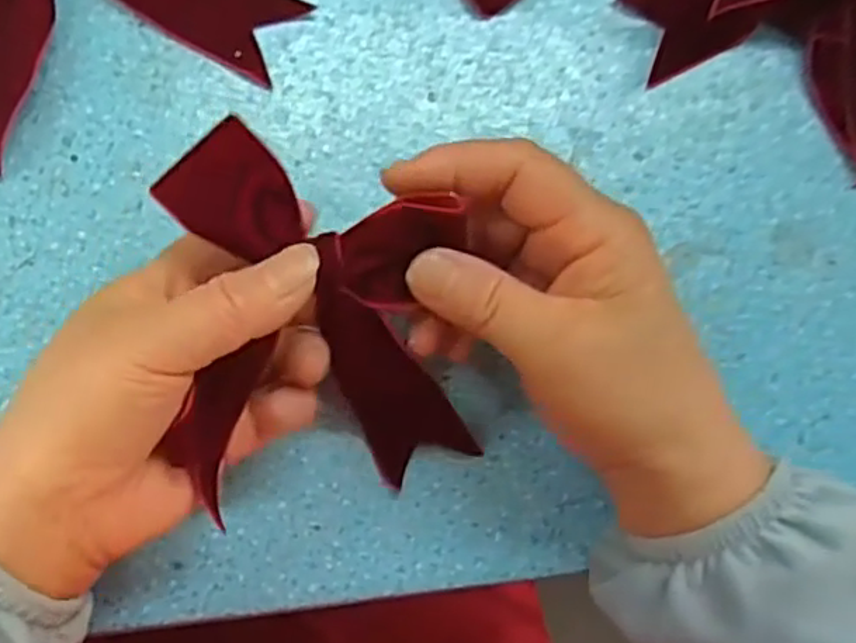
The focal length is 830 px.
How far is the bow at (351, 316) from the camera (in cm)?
29.3
